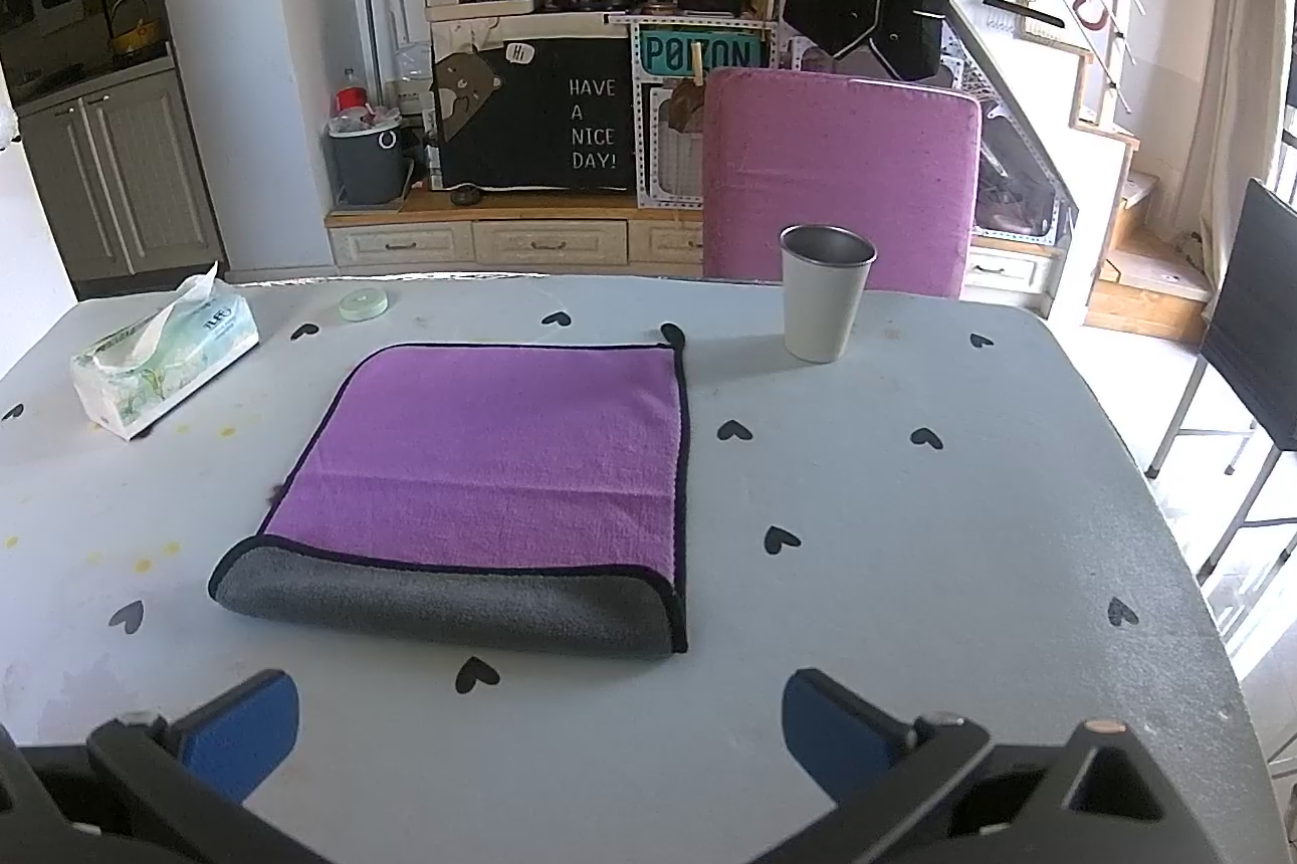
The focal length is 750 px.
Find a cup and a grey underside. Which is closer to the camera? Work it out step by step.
Cup: at (823, 257), depth ≈ 59.4 cm
Grey underside: at (510, 611), depth ≈ 42.1 cm
Comparison: 42.1 < 59.4
Answer: grey underside
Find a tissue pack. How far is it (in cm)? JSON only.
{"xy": [154, 362], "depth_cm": 59.9}
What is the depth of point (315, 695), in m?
0.41
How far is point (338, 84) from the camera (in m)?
2.18
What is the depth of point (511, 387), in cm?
60.6
